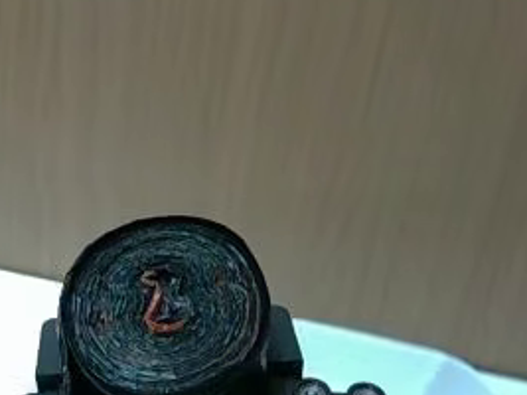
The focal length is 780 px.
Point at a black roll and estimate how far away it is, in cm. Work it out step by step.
Position in the image: (162, 303)
Edges: (66, 368), (263, 354)
Apparent span = √((263 − 66)² + (368 − 354)²) = 197 px
Physical span ≈ 3.3 cm
Distance = focal length × physical span / apparent span = 780 × 3.3 / 197 = 13.1 cm
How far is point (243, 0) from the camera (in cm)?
43.8
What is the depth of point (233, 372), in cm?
12.8
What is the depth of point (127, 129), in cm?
48.9
